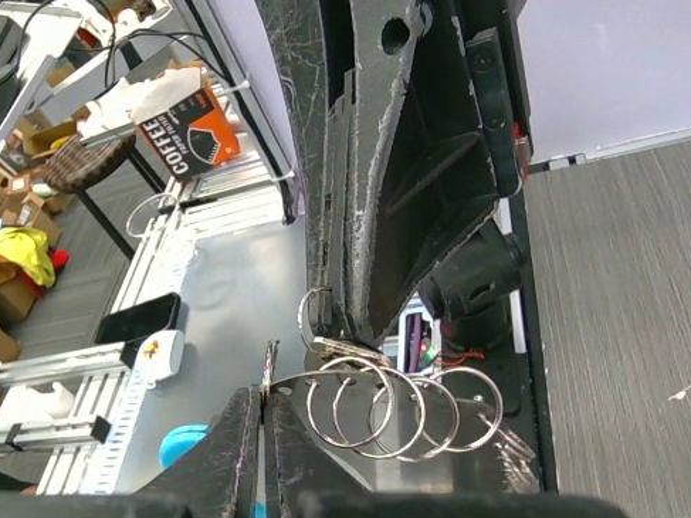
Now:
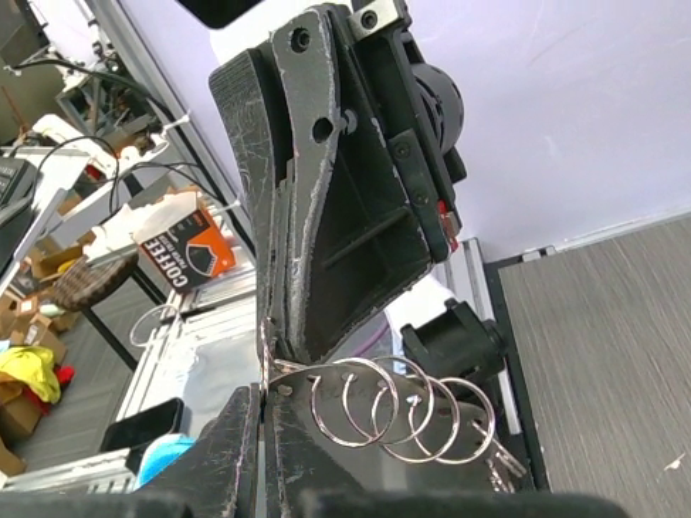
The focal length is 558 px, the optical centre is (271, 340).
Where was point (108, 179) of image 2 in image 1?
[103, 47]
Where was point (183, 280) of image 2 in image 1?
[183, 167]
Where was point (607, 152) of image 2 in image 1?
[664, 48]
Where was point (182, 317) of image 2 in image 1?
[181, 207]
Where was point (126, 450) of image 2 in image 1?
[121, 344]
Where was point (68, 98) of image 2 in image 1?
out of view
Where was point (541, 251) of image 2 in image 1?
[570, 159]
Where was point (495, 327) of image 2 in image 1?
[516, 241]
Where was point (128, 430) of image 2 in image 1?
[123, 324]
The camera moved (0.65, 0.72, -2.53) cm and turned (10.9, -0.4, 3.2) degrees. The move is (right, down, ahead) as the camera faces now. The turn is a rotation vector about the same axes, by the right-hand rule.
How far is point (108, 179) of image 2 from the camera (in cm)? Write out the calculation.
In image 1: (103, 47)
Lens distortion: small
Without the rotation = (103, 47) rotated by (-10.9, 0.4, -3.2) degrees = (107, 181)
Shift in y = 181 - 179 = 2 px, too small to triangulate
Depth by eye ≈ 69.4 cm
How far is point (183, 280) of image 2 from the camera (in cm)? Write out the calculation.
In image 1: (183, 167)
Lens distortion: small
Without the rotation = (183, 167) rotated by (-10.9, 0.4, -3.2) degrees = (184, 283)
Shift in y = 283 - 280 = 3 px, too small to triangulate
Depth by eye ≈ 106.8 cm
